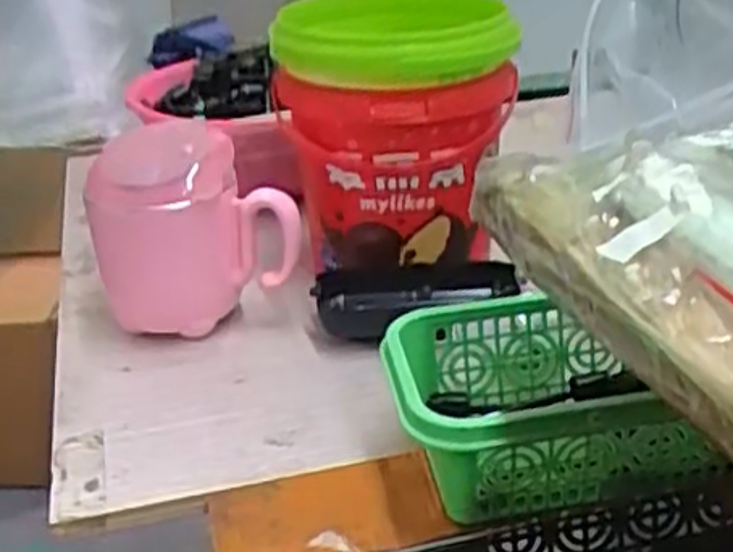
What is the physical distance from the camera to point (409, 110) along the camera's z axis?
499 mm

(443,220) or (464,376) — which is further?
(443,220)

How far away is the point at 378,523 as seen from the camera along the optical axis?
1.309ft

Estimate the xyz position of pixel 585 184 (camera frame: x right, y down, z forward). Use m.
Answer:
(0.072, -0.030, 0.328)

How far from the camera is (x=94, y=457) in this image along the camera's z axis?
1.483ft

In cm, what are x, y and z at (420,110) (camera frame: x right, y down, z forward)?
(2.7, -8.3, 50.2)

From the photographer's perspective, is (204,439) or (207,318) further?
(207,318)

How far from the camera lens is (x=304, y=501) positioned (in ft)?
1.352

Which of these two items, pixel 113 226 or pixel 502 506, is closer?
pixel 502 506

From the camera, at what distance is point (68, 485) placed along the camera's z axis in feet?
1.428

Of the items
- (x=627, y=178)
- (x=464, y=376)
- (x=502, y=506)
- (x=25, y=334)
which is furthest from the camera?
(x=25, y=334)

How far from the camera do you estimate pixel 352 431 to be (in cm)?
45.5

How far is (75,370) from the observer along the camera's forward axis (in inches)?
20.51

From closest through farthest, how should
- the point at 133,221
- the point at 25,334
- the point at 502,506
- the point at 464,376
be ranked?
the point at 502,506 < the point at 464,376 < the point at 133,221 < the point at 25,334

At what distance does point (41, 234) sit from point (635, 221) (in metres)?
0.750

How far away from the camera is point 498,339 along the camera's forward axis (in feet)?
1.440

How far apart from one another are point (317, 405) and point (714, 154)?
230mm

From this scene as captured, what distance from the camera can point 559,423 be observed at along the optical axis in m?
0.359

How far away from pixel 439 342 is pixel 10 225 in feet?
2.099

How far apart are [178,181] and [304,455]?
0.147m

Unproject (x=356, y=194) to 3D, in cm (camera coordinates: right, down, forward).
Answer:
(-0.6, -4.4, 53.6)

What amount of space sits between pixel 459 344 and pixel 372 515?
0.083 meters

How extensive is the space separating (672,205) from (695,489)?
0.505 feet
